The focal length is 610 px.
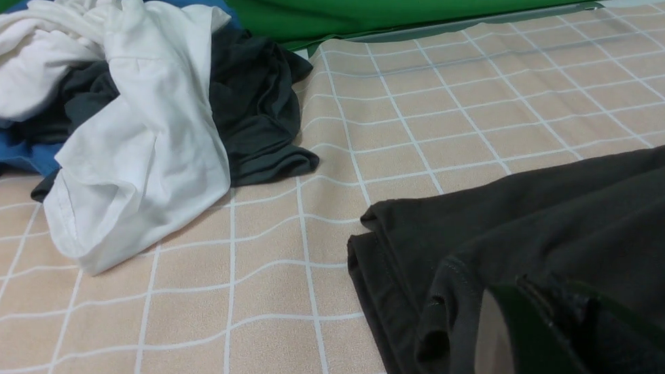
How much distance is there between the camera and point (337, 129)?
499 mm

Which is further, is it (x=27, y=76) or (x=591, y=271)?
(x=27, y=76)

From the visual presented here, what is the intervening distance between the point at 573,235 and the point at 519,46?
34.5 centimetres

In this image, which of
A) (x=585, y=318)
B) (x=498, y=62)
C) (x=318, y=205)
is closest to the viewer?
(x=585, y=318)

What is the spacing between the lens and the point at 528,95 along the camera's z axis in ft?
1.759

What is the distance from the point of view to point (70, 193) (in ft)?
1.353

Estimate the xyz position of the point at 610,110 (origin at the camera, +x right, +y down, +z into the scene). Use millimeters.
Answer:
(221, -61, 505)

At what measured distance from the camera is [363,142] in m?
0.497

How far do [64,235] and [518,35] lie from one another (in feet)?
1.567

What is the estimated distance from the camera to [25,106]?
47.1cm

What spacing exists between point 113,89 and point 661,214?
37.0 cm

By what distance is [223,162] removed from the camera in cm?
43.1

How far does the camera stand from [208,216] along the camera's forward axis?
41.4cm

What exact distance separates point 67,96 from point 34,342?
0.729ft

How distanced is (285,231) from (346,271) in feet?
0.171

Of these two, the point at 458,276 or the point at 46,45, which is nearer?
the point at 458,276

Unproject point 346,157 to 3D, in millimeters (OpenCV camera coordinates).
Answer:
(10, -23, 472)

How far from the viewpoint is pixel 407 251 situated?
0.347m

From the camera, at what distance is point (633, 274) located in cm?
29.4

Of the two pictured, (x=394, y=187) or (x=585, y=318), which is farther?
(x=394, y=187)

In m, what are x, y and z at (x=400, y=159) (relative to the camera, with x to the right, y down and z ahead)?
(0.052, -0.021, 0.471)

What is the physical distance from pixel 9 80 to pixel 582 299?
0.488 m

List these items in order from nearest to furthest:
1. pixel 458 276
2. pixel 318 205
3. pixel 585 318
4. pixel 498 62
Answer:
pixel 585 318 → pixel 458 276 → pixel 318 205 → pixel 498 62
